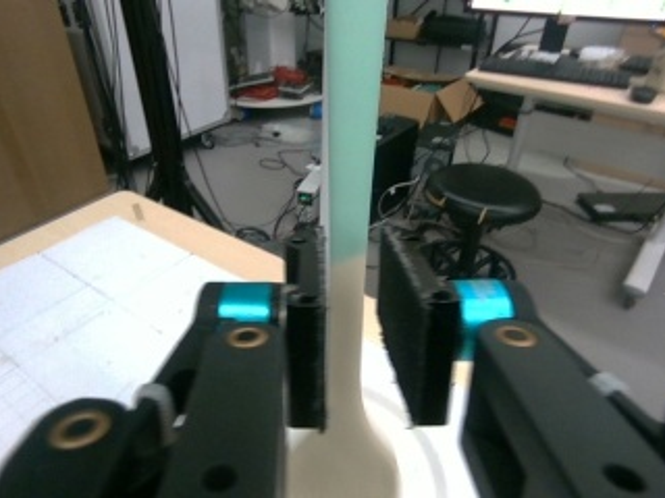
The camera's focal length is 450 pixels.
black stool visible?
Yes.

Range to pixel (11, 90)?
170 cm.

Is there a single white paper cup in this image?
No.

